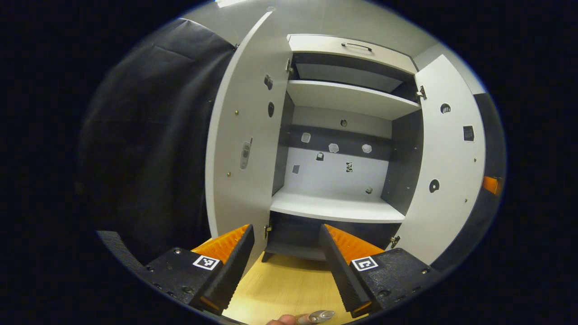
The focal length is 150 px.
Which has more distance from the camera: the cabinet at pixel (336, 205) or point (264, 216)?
cabinet at pixel (336, 205)
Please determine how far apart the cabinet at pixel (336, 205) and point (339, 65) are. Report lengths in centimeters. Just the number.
60.2
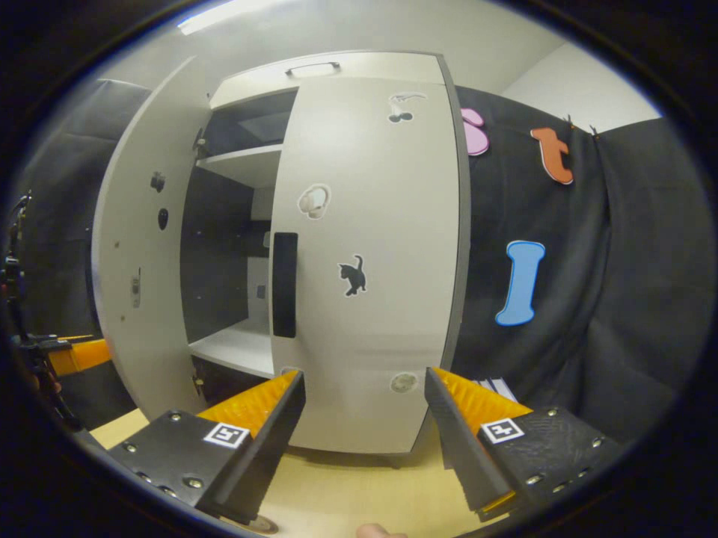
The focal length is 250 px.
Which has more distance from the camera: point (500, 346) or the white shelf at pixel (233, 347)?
point (500, 346)
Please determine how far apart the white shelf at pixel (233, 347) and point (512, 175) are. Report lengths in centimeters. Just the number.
90.6
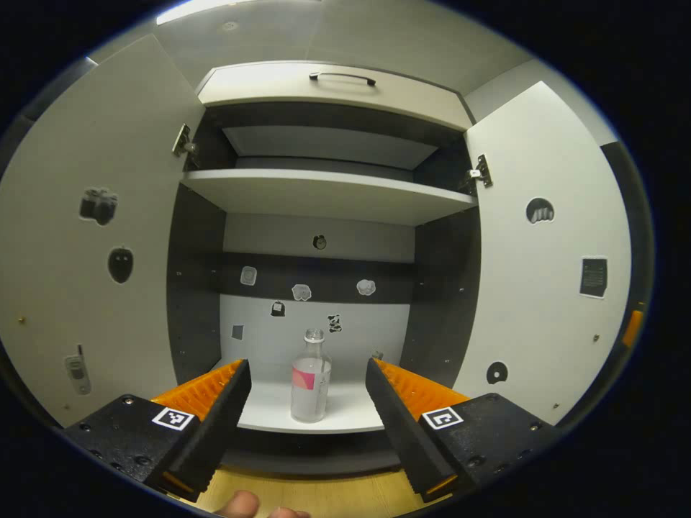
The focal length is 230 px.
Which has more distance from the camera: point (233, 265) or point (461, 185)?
point (233, 265)
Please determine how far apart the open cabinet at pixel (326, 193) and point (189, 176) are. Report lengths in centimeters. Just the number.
21.7
